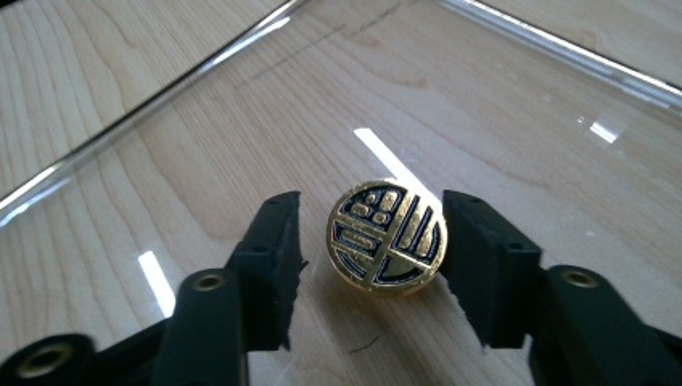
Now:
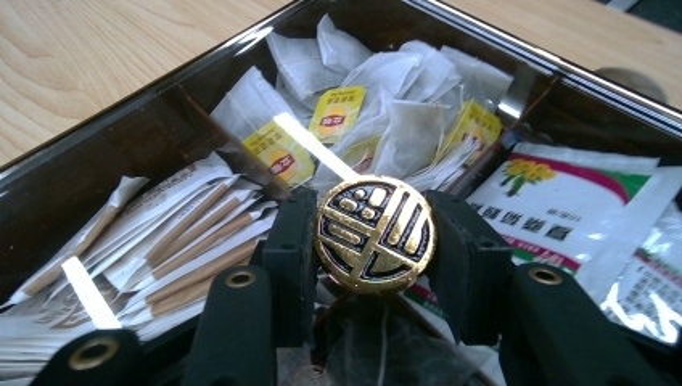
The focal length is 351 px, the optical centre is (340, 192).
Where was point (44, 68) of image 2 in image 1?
hidden
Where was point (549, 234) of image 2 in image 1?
out of view
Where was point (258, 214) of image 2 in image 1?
out of view
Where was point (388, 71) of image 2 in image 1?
out of view
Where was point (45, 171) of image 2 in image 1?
out of view
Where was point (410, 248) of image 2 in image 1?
moved
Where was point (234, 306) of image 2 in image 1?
on the gripper
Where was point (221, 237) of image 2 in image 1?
out of view
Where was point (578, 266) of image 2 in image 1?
out of view
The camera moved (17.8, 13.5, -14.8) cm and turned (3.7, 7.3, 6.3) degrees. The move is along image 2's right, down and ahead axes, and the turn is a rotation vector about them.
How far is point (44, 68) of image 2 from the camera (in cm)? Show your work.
In image 1: hidden, so can't triangulate
Depth by eye ≈ 26.1 cm
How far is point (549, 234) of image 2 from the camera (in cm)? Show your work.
In image 1: out of view, so can't triangulate
Depth by eye ≈ 13.1 cm
